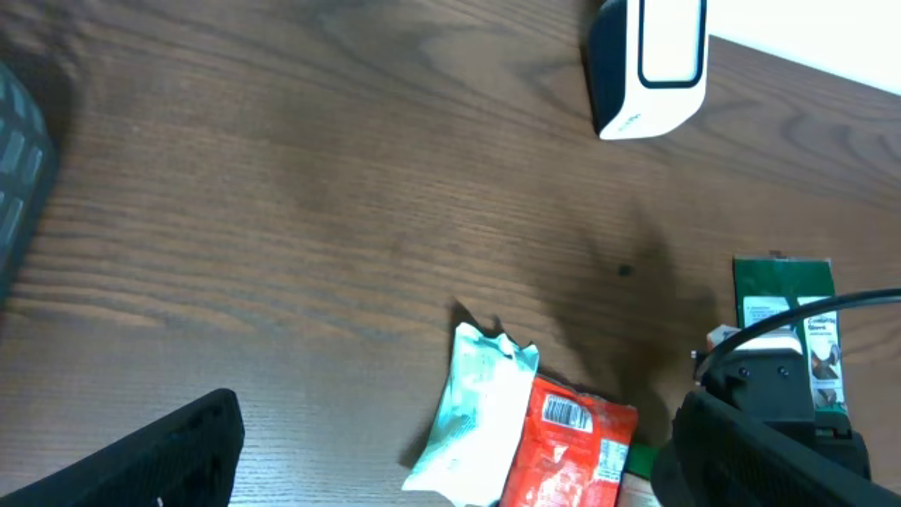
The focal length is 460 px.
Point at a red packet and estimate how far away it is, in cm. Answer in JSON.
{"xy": [580, 427], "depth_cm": 36.3}
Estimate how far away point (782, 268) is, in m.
0.486
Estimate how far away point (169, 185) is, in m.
0.322
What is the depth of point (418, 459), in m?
0.350
